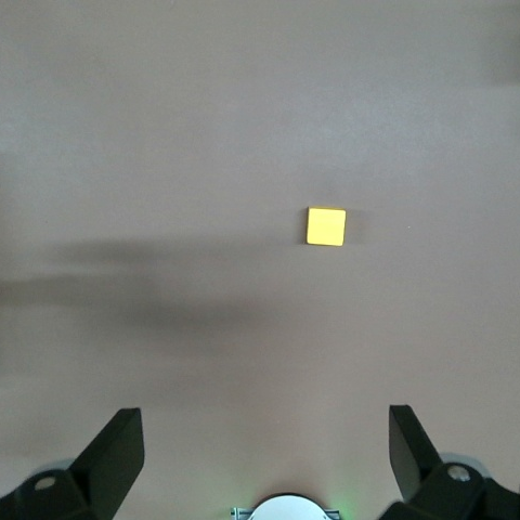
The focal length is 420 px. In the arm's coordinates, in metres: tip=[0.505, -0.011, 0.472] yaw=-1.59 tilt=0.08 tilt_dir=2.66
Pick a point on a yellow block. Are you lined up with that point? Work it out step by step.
Yellow block: at (326, 221)
Going straight down, the gripper lands at: (294, 243)
Error right in the image ≈ 0.046 m
Error up in the image ≈ 0.037 m
Image right, in the arm's axes = (cos(yaw), sin(yaw)) = (cos(-1.59), sin(-1.59)) = (-0.019, -1.000)
Image up, in the arm's axes = (-sin(yaw), cos(yaw)) = (1.000, -0.019)
Move = error right × image right + error up × image up = 0.046 × (-0.019, -1.000) + 0.037 × (1.000, -0.019) = (0.036, -0.047) m
New position = tip + move = (0.505, -0.011) + (0.036, -0.047) = (0.541, -0.058) m
Distance to move = √(0.036² + (-0.047)²) = 0.059 m
Lined up (within 0.02 m)? 0.059 ≥ 0.02, so no
